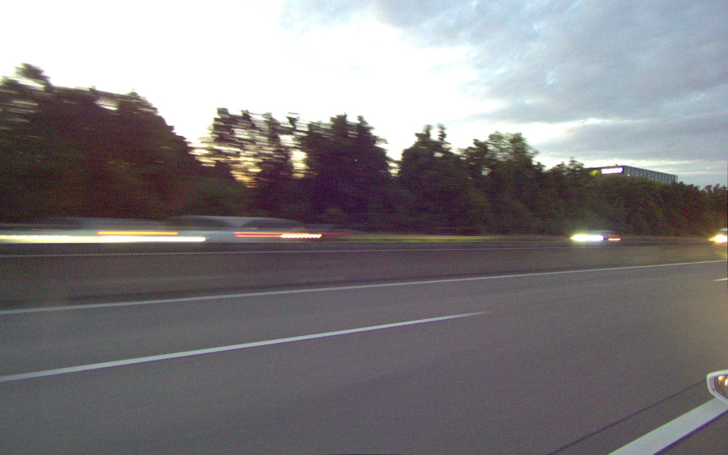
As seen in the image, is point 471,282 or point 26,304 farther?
point 471,282

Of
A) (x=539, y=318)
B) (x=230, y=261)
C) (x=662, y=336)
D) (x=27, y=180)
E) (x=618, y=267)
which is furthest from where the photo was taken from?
(x=27, y=180)

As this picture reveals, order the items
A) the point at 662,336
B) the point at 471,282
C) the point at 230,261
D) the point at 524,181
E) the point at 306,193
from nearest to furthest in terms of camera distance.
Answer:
the point at 662,336 → the point at 230,261 → the point at 471,282 → the point at 306,193 → the point at 524,181

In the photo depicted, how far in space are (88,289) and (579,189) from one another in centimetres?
7334

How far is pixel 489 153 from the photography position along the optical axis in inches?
2282

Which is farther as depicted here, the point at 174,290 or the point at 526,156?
the point at 526,156

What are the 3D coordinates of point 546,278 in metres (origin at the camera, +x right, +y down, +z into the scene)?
(5.73, 1.47, 11.89)

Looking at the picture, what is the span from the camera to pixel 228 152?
36.9m

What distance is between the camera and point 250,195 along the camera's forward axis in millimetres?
34865

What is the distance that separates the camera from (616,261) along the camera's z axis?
17.3 m

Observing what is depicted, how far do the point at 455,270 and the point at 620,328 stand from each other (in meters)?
6.29

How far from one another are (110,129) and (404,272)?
97.7ft

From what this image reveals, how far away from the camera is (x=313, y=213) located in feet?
132

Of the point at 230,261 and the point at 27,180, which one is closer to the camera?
the point at 230,261

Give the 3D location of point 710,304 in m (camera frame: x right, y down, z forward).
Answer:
(7.24, 1.51, 7.87)

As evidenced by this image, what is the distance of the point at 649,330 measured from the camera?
18.8 ft

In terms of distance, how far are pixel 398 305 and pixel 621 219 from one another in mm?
77415

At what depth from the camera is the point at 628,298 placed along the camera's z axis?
8392 mm

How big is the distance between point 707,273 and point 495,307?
12195 millimetres

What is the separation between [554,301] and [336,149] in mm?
33429

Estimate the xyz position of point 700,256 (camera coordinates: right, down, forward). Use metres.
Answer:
(20.09, 1.54, 22.47)

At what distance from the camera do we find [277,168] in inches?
1521

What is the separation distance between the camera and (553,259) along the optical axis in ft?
49.0
